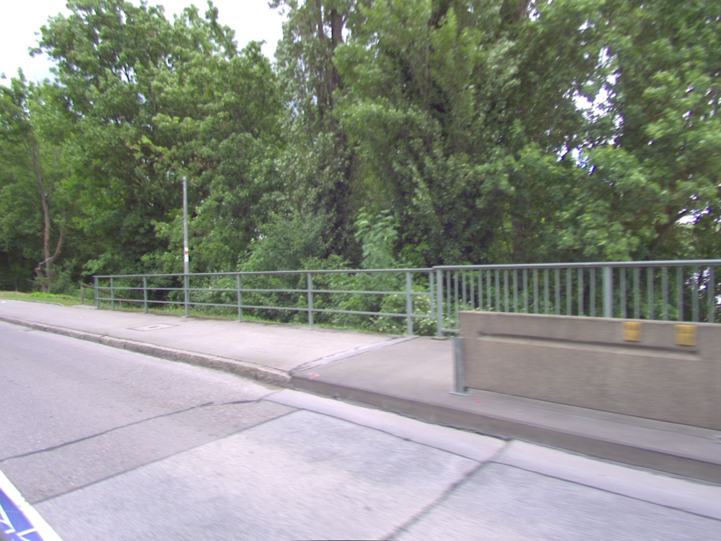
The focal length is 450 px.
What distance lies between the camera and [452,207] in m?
10.8

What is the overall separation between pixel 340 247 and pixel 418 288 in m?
6.26

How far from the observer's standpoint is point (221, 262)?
595 inches

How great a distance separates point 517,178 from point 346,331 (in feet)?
17.3

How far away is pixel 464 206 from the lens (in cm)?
1070

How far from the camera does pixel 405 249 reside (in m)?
11.7

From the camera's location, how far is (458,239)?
1110 centimetres

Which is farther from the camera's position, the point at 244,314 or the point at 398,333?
the point at 244,314

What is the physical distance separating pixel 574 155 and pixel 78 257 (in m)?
34.9

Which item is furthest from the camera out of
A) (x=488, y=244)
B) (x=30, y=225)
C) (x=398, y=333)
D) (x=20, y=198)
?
(x=20, y=198)

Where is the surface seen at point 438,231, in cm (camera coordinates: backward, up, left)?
(-1079, 91, -187)

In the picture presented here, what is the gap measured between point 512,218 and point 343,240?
7199 millimetres

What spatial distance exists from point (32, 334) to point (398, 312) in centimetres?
883

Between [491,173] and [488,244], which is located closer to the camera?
[491,173]

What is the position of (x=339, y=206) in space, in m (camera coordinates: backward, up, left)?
(-15.93, 2.20, 0.76)

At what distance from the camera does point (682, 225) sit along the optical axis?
11.7m

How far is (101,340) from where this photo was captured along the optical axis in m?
9.39

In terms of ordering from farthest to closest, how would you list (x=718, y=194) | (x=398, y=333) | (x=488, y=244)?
1. (x=488, y=244)
2. (x=718, y=194)
3. (x=398, y=333)

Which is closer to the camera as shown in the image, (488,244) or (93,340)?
(93,340)

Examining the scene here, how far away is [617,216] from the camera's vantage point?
9553 millimetres

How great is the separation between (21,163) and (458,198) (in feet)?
104

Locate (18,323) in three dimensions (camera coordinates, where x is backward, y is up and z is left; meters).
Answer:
(-13.14, -1.55, 10.22)

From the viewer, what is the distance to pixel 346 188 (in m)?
16.8
